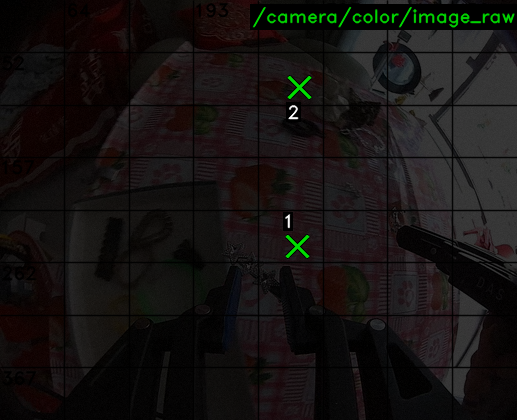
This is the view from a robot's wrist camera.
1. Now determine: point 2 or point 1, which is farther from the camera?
point 2
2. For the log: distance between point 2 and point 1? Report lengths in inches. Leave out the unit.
13.8
